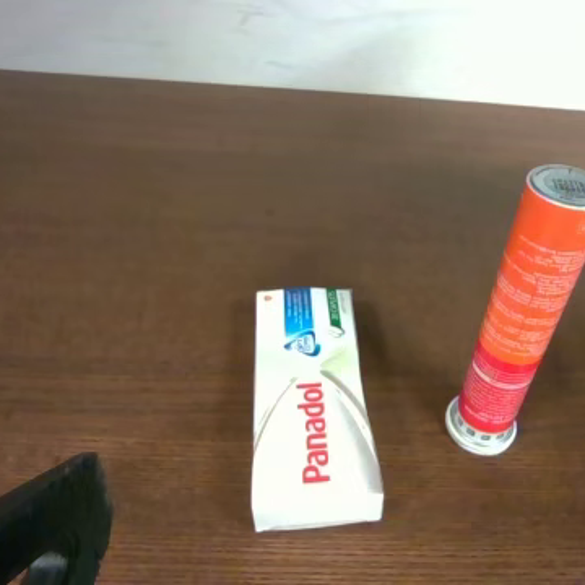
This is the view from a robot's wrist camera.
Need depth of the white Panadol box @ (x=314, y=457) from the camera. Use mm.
211 mm, roughly.
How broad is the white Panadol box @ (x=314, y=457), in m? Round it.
0.05 m wide.
